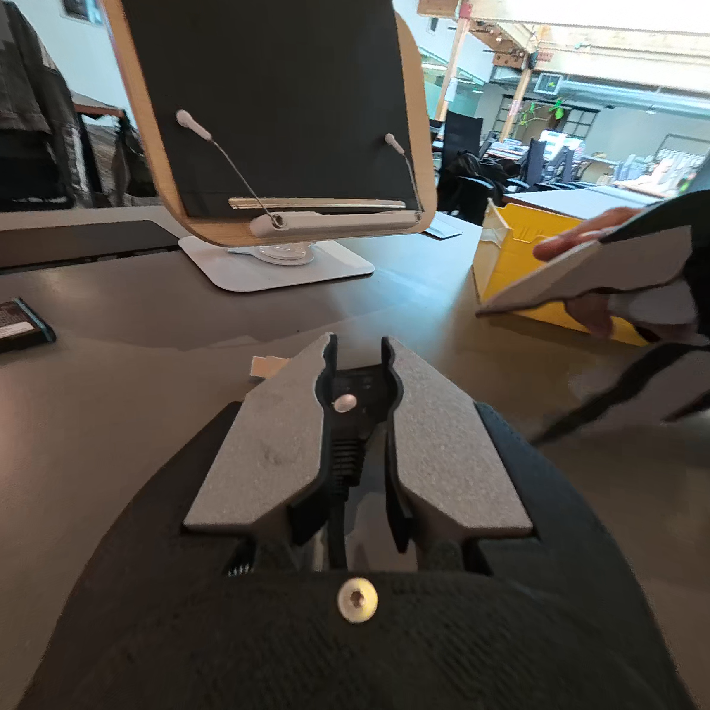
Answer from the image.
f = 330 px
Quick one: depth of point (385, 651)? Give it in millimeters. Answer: approximately 43 millimeters
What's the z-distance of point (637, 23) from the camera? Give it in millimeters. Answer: approximately 4757 millimeters
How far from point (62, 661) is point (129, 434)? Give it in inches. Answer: approximately 7.2 inches
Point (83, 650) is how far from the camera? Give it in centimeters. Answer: approximately 4.7 centimeters
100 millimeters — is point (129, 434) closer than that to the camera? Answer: nope
